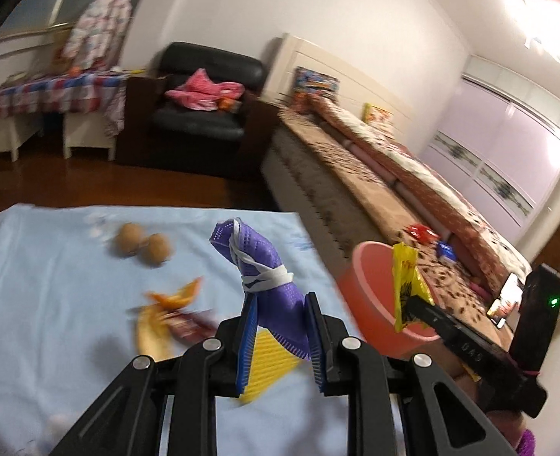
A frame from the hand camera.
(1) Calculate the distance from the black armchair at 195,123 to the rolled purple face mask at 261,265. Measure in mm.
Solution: Straight line: 1288 mm.
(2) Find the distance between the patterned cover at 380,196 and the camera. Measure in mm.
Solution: Roughly 768 mm.
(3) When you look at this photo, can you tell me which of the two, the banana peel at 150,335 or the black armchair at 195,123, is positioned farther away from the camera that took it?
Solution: the black armchair
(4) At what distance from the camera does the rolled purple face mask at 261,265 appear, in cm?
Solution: Depth: 12.3 cm.
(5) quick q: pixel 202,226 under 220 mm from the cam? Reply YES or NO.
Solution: NO
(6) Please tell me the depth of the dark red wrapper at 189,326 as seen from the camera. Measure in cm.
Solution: 20.4 cm.
